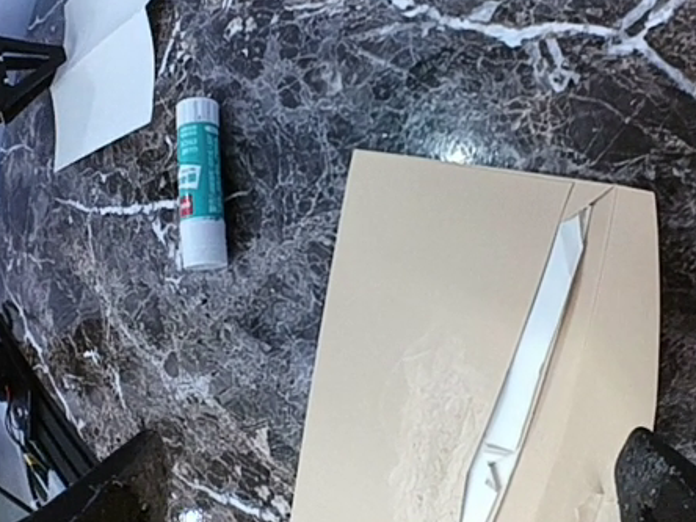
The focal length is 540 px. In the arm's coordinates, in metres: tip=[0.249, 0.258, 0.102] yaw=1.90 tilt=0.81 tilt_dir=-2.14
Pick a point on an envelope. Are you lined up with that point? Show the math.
Envelope: at (485, 381)
Where the gripper would land if it went straight down: (541, 384)
Gap right in the image ≈ -0.020 m
Gap up in the image ≈ 0.000 m
Image right, in the arm's axes = (cos(yaw), sin(yaw)) = (cos(1.90), sin(1.90)) = (-0.323, 0.946)
Image up, in the arm's axes = (-sin(yaw), cos(yaw)) = (-0.946, -0.323)
Move = gap right × image right + gap up × image up = -0.020 × (-0.323, 0.946) + 0.000 × (-0.946, -0.323) = (0.006, -0.019) m
Goal = tip + move = (0.249, 0.258) + (0.006, -0.019) = (0.255, 0.239) m
Distance to move = √(0.006² + (-0.019)²) = 0.01992 m
Lined up (within 0.02 m)? 0.01992 < 0.02, so yes
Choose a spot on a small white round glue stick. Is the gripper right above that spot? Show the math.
Small white round glue stick: at (198, 152)
Where the gripper would land if it went straight down: (541, 384)
Gap right in the image ≈ -0.167 m
Gap up in the image ≈ 0.099 m
Image right, in the arm's axes = (cos(yaw), sin(yaw)) = (cos(1.90), sin(1.90)) = (-0.323, 0.946)
Image up, in the arm's axes = (-sin(yaw), cos(yaw)) = (-0.946, -0.323)
Move = gap right × image right + gap up × image up = -0.167 × (-0.323, 0.946) + 0.099 × (-0.946, -0.323) = (-0.040, -0.190) m
Goal = tip + move = (0.249, 0.258) + (-0.040, -0.190) = (0.209, 0.068) m
Distance to move = √((-0.040)² + (-0.190)²) = 0.194 m
Lined up (within 0.02 m)? 0.194 ≥ 0.02, so no
